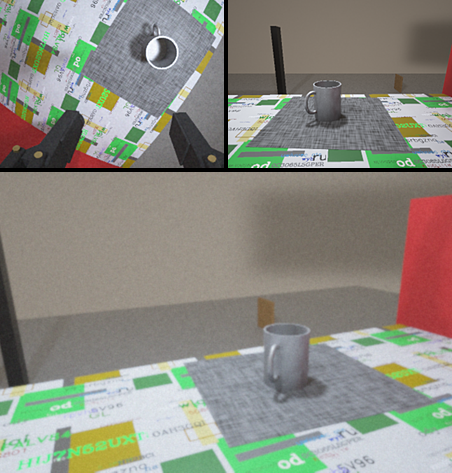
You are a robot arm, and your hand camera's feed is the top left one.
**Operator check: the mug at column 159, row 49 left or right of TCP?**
right

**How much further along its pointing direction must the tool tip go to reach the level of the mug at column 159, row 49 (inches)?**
about 15.0 in

